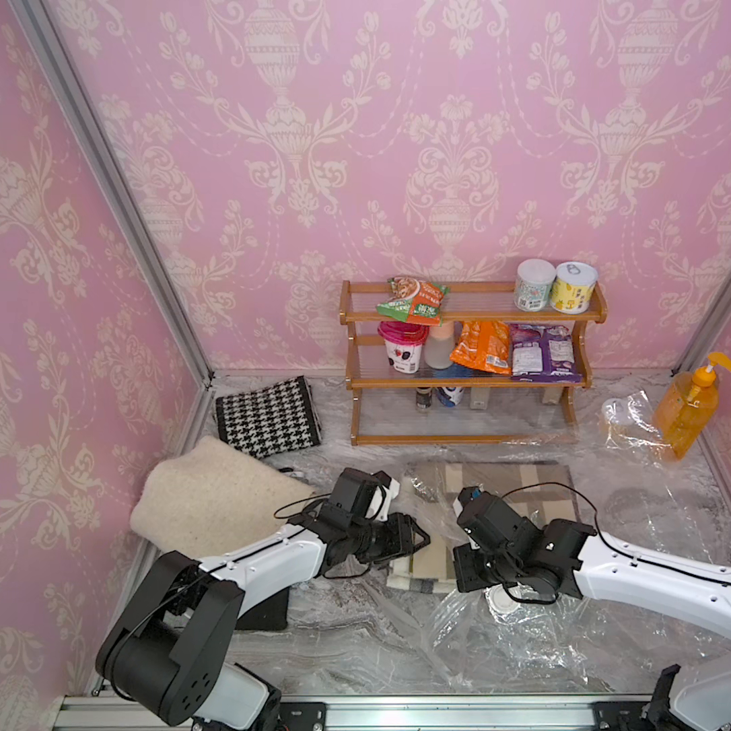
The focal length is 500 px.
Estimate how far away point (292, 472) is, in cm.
103.1
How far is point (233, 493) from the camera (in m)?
0.956
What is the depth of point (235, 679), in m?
0.567
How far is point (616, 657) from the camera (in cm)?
81.3
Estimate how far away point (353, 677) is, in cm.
80.6
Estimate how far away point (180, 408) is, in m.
1.170
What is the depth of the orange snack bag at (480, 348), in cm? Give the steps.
Actual span ≈ 12.3 cm
Endpoints: (451, 348), (508, 348)
Span in pixels = 508 - 451 = 57 px
Depth = focal length * actual span / span in pixels = 500 * 12.3 / 57 = 107.9 cm
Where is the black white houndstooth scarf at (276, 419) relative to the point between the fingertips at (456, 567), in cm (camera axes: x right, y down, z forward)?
-36.8, -24.5, 26.4
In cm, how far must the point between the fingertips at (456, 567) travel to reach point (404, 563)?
10.8
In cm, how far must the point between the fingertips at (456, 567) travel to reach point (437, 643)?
13.4
